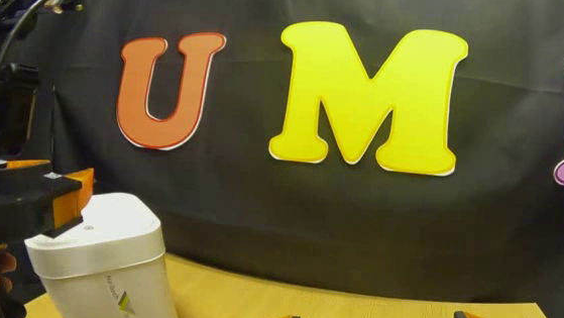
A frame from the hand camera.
40 centimetres — is point 288,232 closer than that to the camera? (yes/no)
Answer: no
What is the depth value of point 194,86?
Answer: I'd estimate 70.6 centimetres.
Of point 220,259 and point 553,280, is the latter farther from the camera? (yes/no)
Answer: no
How far does the camera sit from point 390,27?
Answer: The depth is 55.7 centimetres.
Depth reading at point 290,186?
Answer: I'd say 63.9 centimetres.
Tell me the distance between the camera and point 237,122.
Answer: The depth is 66.4 centimetres.
